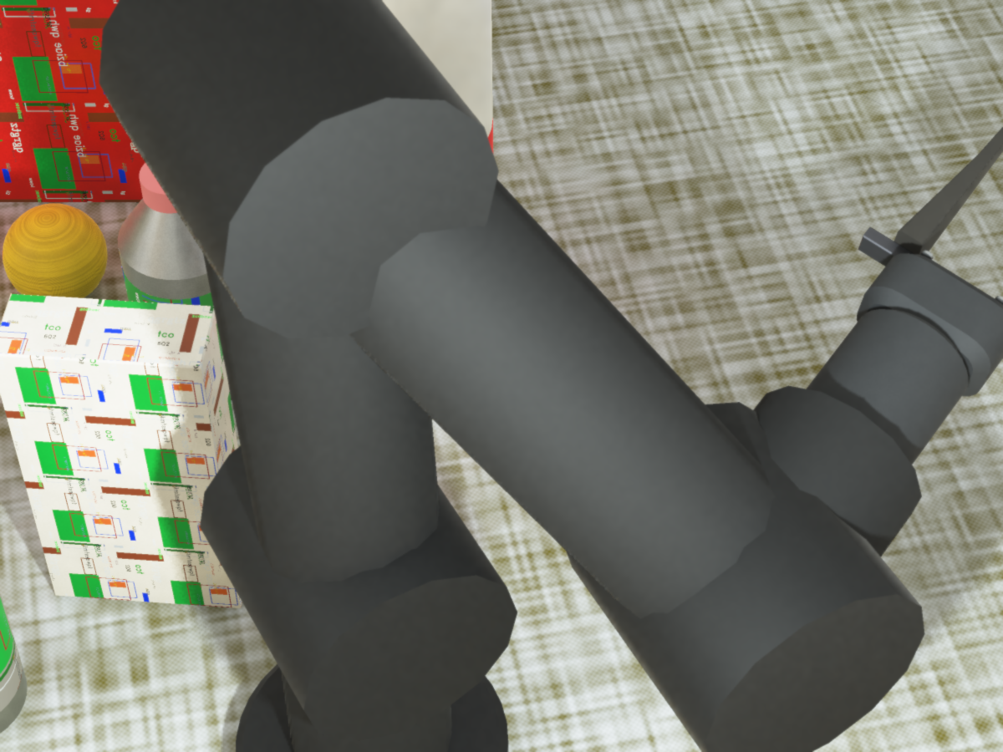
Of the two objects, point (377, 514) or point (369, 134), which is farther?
point (377, 514)

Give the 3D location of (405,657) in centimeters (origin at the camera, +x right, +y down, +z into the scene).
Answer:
(-3.7, 11.0, 83.7)

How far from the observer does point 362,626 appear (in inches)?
31.79

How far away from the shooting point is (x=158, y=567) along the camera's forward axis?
40.70 inches

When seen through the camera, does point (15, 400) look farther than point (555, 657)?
No

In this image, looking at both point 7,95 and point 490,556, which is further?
point 7,95

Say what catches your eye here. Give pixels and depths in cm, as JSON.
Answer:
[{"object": "box", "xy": [119, 442], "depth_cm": 96.4}]

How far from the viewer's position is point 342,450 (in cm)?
75.8

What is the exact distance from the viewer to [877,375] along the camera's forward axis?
2.669 feet

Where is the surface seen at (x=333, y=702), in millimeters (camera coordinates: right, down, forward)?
(-65, 127, 833)

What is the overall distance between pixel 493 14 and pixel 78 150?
0.295m

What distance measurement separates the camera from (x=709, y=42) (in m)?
1.342

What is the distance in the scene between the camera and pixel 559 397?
708 mm

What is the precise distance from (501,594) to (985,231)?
0.506 metres

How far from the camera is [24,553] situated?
3.535 feet

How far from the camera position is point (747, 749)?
2.535ft

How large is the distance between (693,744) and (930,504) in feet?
0.633

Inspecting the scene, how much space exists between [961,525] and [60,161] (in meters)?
0.543
